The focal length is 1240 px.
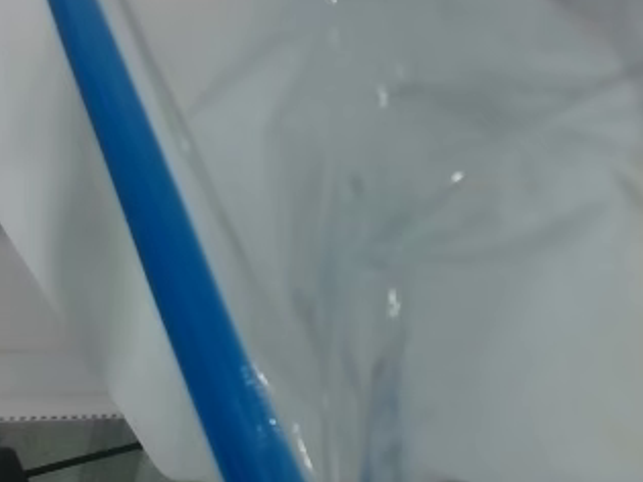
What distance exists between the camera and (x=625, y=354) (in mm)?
312

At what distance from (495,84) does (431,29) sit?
3.2cm

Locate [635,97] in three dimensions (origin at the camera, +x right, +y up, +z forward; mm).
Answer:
(82, 38, 325)

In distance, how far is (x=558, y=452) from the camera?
1.041 feet

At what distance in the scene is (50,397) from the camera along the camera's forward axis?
1.417 m

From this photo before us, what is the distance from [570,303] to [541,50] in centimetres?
7.4

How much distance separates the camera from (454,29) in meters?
0.372

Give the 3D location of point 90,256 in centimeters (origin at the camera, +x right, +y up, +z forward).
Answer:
(-11.8, -0.8, 63.9)

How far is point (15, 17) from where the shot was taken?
764mm

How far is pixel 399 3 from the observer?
1.274 ft

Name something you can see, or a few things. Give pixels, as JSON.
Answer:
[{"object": "blue strip", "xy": [143, 195]}]

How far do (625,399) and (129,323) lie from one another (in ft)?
1.082

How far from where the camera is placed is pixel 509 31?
1.175ft

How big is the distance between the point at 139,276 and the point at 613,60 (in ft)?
1.007

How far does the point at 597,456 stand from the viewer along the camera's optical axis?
312 mm
